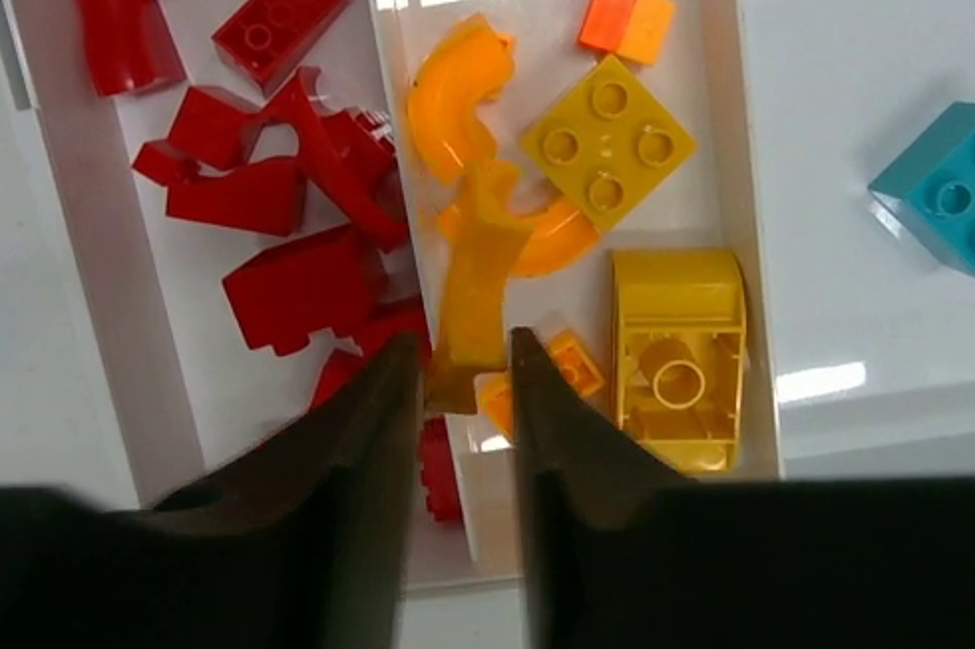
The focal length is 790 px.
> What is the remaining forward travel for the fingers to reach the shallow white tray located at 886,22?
92mm
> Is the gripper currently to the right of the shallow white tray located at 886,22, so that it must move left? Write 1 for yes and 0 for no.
0
